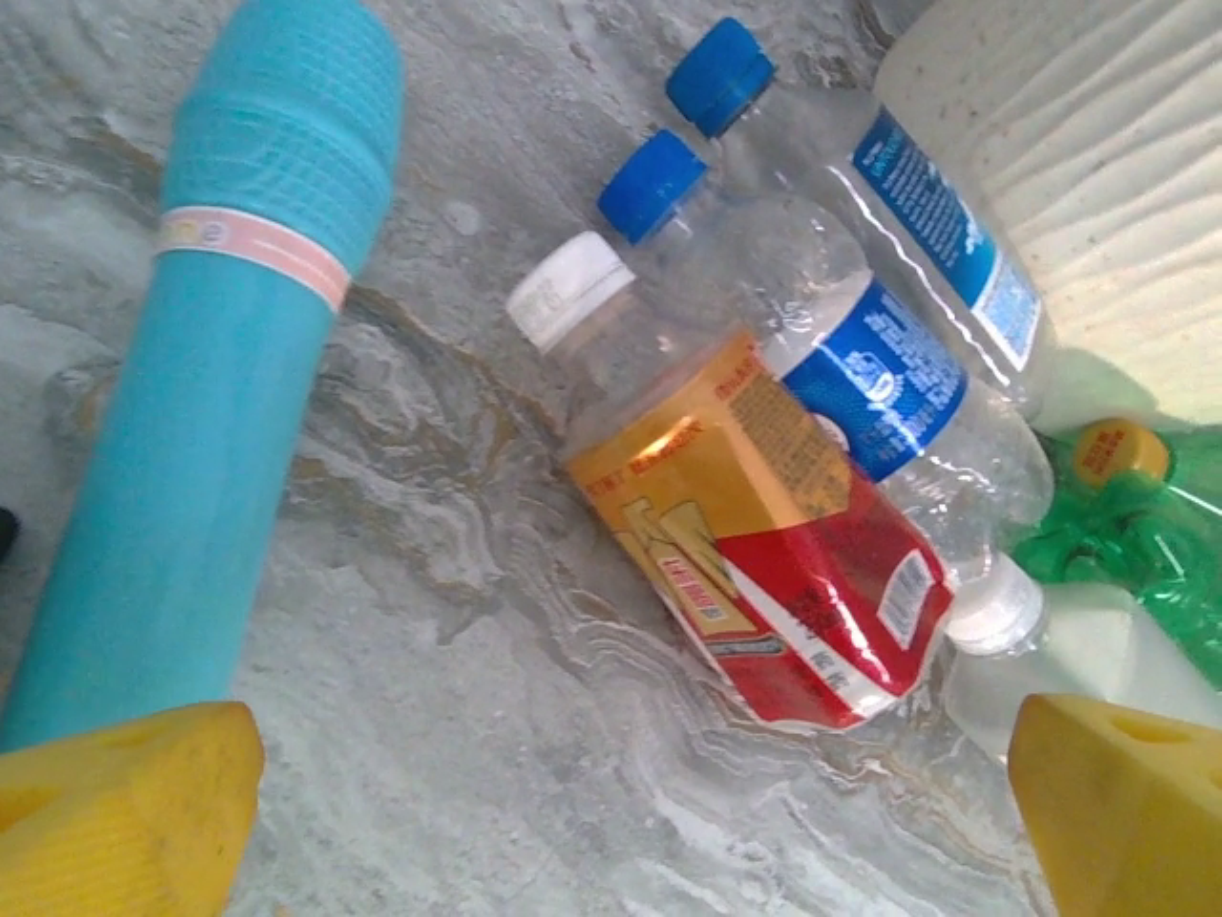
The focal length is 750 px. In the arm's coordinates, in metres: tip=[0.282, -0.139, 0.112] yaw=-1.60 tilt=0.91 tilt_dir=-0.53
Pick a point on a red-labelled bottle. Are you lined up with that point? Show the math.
Red-labelled bottle: at (764, 535)
Going straight down, the gripper lands at: (411, 724)
Offset right in the picture ≈ 0.058 m
Offset up in the picture ≈ 0.040 m
Picture right, in the arm's axes = (cos(yaw), sin(yaw)) = (cos(-1.60), sin(-1.60)) = (-0.029, -1.000)
Picture up, in the arm's axes = (-sin(yaw), cos(yaw)) = (1.000, -0.029)
Move = offset right × picture right + offset up × picture up = 0.058 × (-0.029, -1.000) + 0.040 × (1.000, -0.029) = (0.038, -0.059) m
Goal = tip + move = (0.282, -0.139) + (0.038, -0.059) = (0.320, -0.198) m
Length of the move = √(0.038² + (-0.059)²) = 0.070 m
Lined up (within 0.02 m)? 0.070 ≥ 0.02, so no
